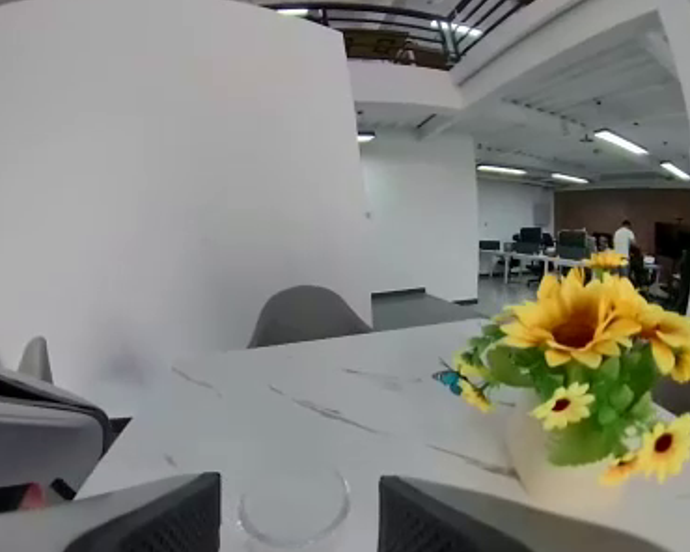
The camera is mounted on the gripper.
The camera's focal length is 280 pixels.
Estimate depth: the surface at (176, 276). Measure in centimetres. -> roughly 120.7 centimetres
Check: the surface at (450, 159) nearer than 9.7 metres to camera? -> yes
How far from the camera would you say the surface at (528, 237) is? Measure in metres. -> roughly 5.100 metres
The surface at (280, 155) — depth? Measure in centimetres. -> roughly 129.3 centimetres
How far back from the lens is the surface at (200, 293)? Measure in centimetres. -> roughly 124.4 centimetres
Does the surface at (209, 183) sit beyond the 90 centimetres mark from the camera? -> yes
